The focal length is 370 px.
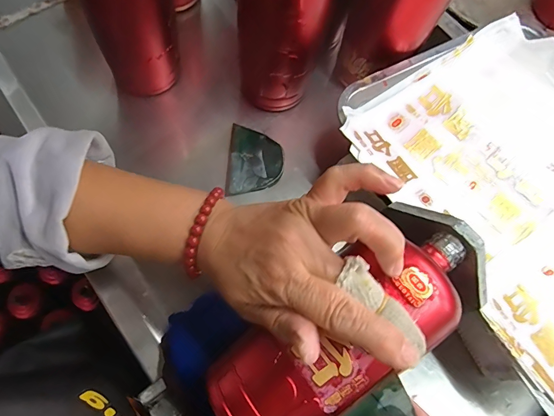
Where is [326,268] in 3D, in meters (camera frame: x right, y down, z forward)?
(0.026, 0.033, 0.201)

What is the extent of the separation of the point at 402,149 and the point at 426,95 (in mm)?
68

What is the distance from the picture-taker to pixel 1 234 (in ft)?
0.761

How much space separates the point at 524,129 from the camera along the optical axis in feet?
1.286

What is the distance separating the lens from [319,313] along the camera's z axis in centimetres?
18.6

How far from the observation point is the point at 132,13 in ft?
1.119

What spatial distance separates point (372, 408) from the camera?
21.9 cm

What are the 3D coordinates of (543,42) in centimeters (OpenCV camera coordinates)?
(27.9, -17.2, 42.8)

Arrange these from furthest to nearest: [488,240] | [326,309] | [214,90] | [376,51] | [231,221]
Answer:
[214,90] > [376,51] > [488,240] > [231,221] > [326,309]

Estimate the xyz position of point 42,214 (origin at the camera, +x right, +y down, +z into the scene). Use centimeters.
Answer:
(-15.3, 0.4, 22.8)

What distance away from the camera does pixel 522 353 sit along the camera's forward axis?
0.941ft

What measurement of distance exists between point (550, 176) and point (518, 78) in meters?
0.109

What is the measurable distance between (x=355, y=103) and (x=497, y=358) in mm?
268

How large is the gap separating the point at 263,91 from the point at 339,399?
12.31 inches

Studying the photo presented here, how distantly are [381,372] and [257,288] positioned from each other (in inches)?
3.53

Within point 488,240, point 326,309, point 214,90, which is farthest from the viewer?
point 214,90

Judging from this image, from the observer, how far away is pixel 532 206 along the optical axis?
360mm

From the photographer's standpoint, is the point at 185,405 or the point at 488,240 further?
the point at 488,240

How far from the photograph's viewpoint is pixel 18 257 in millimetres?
246

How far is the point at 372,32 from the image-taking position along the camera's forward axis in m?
0.392

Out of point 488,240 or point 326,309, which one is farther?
point 488,240

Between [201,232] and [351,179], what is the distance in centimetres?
10.1
